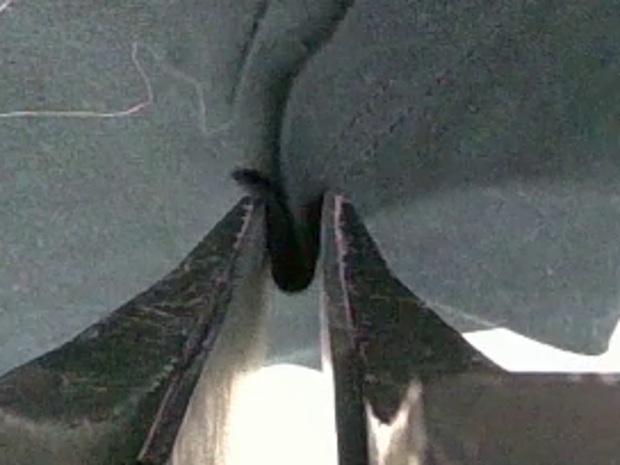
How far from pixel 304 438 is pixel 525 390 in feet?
0.690

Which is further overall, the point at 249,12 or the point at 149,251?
the point at 149,251

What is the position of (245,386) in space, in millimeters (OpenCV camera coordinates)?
(-8, 20, 121)

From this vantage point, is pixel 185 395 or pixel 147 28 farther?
pixel 147 28

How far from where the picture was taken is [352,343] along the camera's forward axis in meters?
0.089

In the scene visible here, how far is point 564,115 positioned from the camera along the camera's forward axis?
5.50 inches

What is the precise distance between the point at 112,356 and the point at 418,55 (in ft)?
0.217

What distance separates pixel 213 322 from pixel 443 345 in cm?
2.4

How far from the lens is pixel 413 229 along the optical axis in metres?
0.160

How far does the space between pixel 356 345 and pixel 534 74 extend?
0.064 meters

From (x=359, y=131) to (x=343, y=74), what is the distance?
0.040 ft

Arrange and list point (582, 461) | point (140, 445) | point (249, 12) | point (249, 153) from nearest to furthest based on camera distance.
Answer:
1. point (582, 461)
2. point (140, 445)
3. point (249, 12)
4. point (249, 153)

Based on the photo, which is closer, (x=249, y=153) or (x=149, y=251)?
(x=249, y=153)

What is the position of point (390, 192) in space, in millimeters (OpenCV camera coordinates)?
(14, -7, 152)

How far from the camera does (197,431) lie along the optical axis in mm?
83

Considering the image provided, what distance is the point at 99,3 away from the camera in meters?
0.123

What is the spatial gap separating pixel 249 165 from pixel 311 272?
29 mm

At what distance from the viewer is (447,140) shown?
0.469 ft

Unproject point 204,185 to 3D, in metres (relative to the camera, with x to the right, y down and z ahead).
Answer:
(-0.018, -0.008, 0.156)

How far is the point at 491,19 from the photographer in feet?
0.406

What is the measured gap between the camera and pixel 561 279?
0.173 m

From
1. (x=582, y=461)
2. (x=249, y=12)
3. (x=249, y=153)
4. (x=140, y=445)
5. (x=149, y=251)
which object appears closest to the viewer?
(x=582, y=461)

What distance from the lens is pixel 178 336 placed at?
0.298 feet
